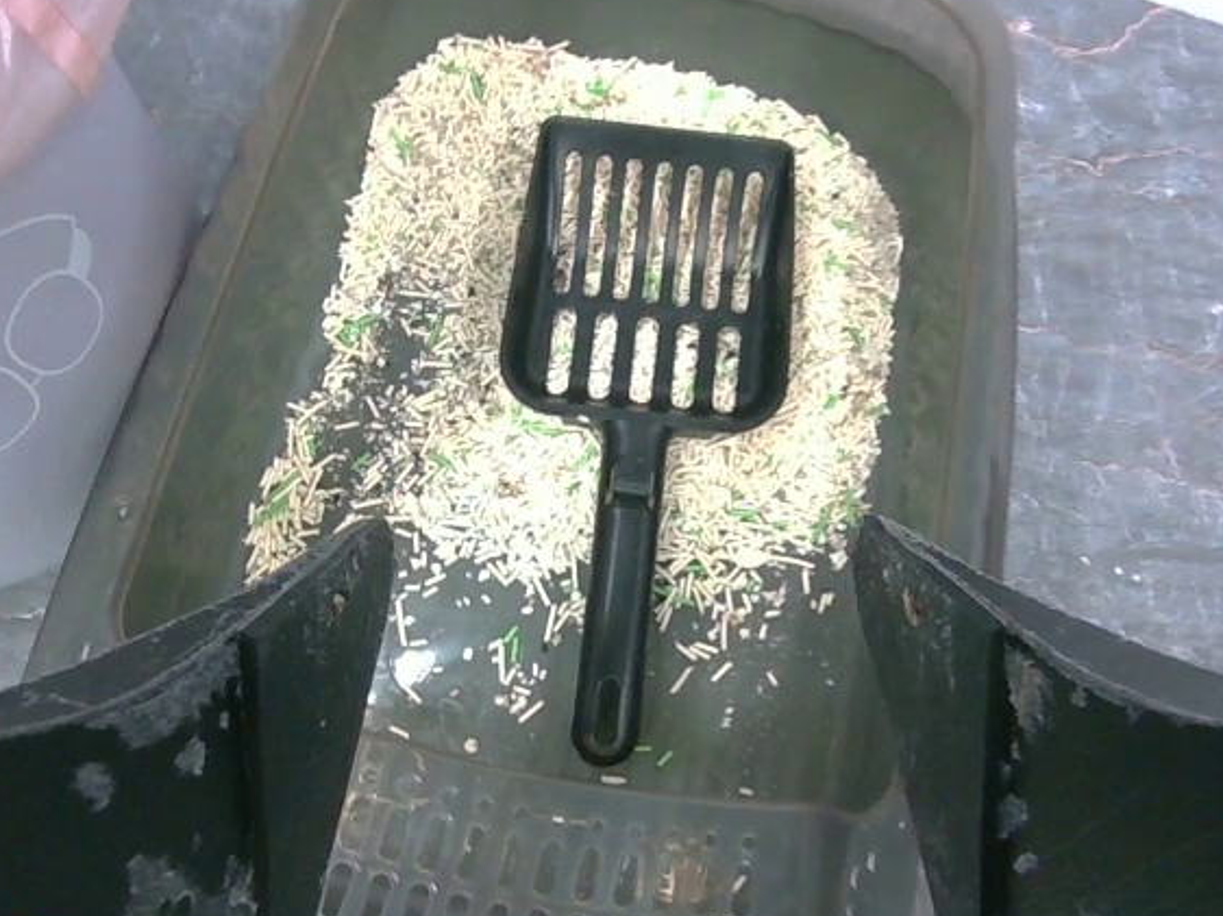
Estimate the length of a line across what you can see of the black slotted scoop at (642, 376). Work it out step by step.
True size ≈ 22.7 cm
Endpoints: (600, 765), (670, 129)
Apparent size = √((670 - 600)² + (765 - 129)²) = 640 px
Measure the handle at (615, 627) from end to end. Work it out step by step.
True size ≈ 11.4 cm
Endpoints: (602, 765), (636, 423)
Apparent size = √((636 - 602)² + (765 - 423)²) = 344 px
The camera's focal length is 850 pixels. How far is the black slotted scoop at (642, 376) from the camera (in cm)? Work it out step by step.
Distance = focal length × true size / apparent size = 850 × 22.7 / 640 = 30.1 cm
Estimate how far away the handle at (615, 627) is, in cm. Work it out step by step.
Distance = focal length × true size / apparent size = 850 × 11.4 / 344 = 28.2 cm
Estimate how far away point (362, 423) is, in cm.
31.8
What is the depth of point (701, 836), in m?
0.22
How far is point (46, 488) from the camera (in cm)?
25.2
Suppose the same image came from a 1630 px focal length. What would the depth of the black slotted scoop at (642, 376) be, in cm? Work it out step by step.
Distance = focal length × true size / apparent size = 1630 × 22.7 / 640 = 57.8 cm
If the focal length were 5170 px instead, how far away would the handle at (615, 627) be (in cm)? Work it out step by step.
Distance = focal length × true size / apparent size = 5170 × 11.4 / 344 = 171.3 cm
